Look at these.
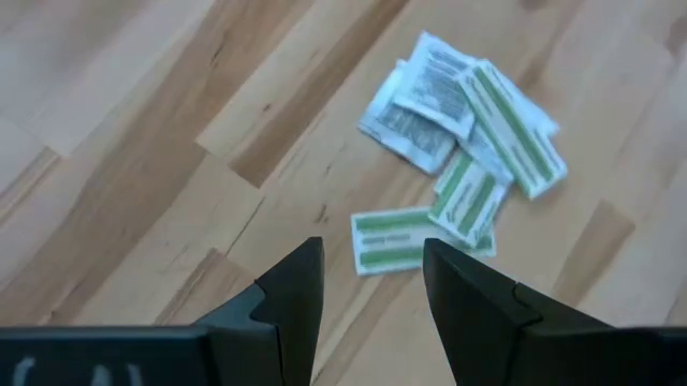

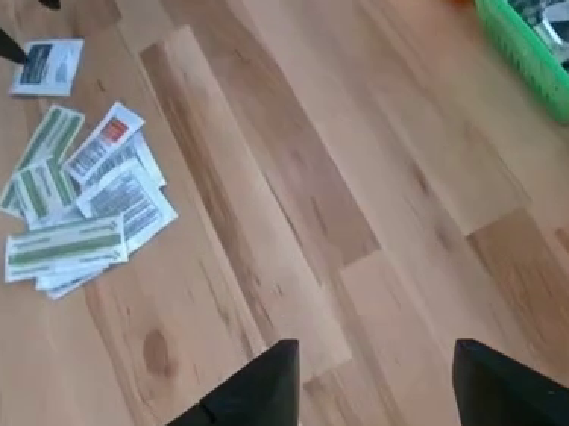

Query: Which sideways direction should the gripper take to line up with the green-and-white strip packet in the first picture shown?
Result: right
